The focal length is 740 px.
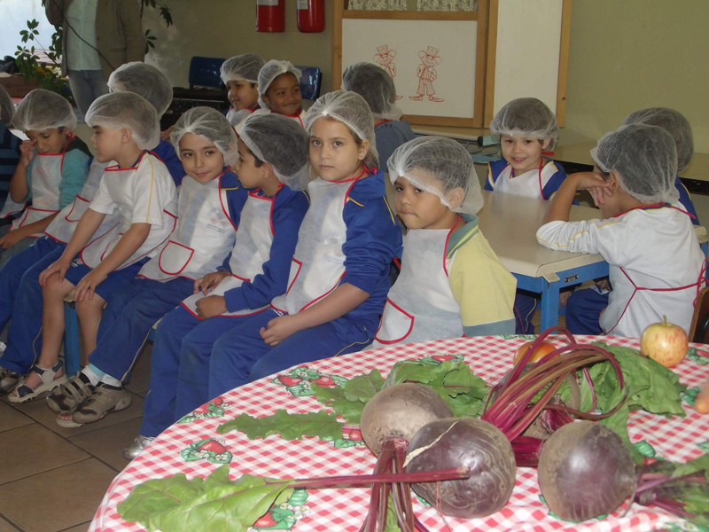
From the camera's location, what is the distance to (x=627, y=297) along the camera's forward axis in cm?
241

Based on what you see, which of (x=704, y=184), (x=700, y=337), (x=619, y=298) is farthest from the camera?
(x=704, y=184)

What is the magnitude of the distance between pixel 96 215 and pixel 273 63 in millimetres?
1791

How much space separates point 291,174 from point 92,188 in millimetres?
1226

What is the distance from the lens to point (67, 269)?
313cm

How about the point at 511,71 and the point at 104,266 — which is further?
the point at 511,71

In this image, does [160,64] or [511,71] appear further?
[160,64]

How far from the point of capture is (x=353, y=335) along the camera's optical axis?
7.77ft

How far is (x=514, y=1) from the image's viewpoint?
4.92m

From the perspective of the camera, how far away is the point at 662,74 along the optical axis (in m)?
4.70

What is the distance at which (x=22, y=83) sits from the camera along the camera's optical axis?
9.08 metres

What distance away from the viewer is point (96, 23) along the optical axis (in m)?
5.94

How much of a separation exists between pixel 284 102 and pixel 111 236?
1.67 m

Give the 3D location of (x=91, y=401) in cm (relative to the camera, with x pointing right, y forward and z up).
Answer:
(-104, 292, -53)

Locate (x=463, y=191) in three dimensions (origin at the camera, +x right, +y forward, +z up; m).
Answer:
(0.31, 2.10, 0.21)

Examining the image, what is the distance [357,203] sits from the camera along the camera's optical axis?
2.32 m

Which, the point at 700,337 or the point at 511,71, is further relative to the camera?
the point at 511,71

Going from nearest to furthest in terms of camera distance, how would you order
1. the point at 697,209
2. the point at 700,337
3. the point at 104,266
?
the point at 700,337 < the point at 104,266 < the point at 697,209

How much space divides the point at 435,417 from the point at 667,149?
5.71 ft

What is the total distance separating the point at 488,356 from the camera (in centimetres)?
154

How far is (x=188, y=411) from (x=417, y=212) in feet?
3.48

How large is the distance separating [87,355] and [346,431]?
2.23 meters

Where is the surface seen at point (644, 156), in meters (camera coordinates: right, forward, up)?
(0.93, 2.37, 0.35)
